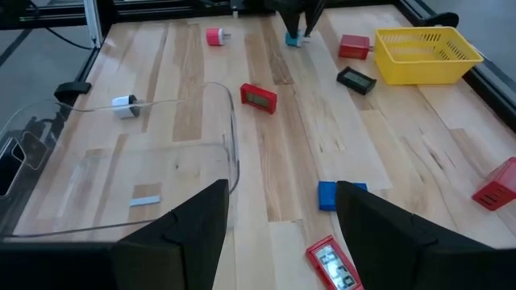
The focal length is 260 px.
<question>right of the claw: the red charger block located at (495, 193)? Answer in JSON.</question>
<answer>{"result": true}</answer>
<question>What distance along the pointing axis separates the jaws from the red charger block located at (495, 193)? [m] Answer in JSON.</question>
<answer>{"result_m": 0.181}</answer>
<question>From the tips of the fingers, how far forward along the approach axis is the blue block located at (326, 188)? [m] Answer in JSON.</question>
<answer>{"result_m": 0.204}</answer>
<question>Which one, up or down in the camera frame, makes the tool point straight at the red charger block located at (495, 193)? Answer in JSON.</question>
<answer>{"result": "down"}</answer>
